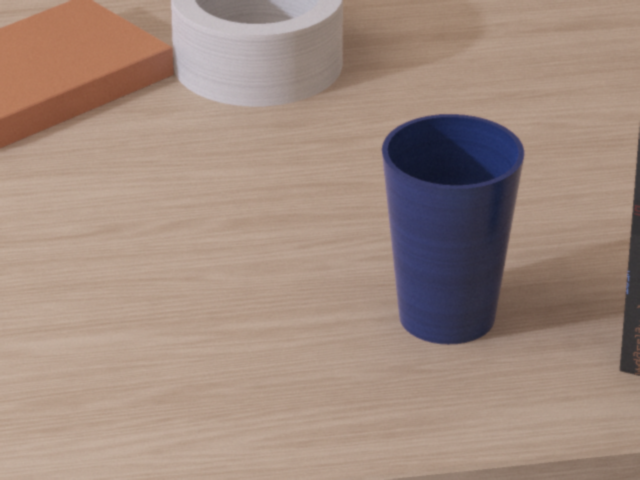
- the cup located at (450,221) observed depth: 1.30 metres
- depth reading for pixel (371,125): 1.54 metres
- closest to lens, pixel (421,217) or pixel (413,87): pixel (421,217)
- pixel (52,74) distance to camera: 1.55 metres
